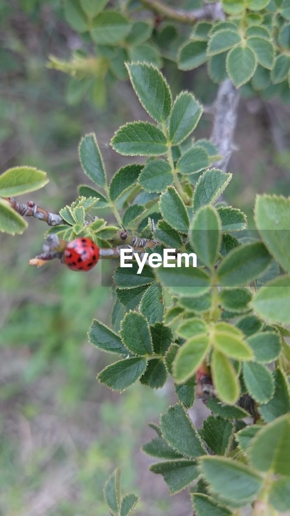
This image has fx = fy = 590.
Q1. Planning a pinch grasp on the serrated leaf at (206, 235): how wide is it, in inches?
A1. 0.2 in

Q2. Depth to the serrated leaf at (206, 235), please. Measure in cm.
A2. 10.5 cm

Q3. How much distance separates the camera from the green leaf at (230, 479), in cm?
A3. 9.5 cm

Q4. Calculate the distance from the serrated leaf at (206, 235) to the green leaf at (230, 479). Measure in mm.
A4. 41 mm

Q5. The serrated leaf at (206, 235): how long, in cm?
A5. 1.1 cm

